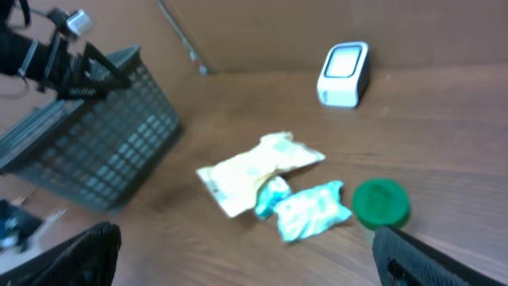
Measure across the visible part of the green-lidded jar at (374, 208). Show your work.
True size: about 6.4 cm
Edges: (357, 217), (406, 193)
Size in pixels = sqrt((406 - 357)^2 + (217 - 193)^2) = 55 px
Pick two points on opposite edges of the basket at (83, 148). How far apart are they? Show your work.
True size: about 35.7 cm
Edges: (40, 185), (163, 93)
Size in pixels = sqrt((163 - 40)^2 + (185 - 93)^2) = 154 px
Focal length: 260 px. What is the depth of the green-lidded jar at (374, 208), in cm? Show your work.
Depth = focal length * true size / size in pixels = 260 * 6.4 / 55 = 30.3 cm
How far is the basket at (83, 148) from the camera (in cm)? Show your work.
Depth = focal length * true size / size in pixels = 260 * 35.7 / 154 = 60.3 cm
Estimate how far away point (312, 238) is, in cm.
41.0
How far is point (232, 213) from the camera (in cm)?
43.5
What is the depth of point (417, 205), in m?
0.372
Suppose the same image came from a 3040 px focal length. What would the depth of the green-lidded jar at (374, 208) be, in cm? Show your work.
Depth = focal length * true size / size in pixels = 3040 * 6.4 / 55 = 353.7 cm
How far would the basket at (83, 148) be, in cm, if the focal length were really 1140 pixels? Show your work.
Depth = focal length * true size / size in pixels = 1140 * 35.7 / 154 = 264.3 cm
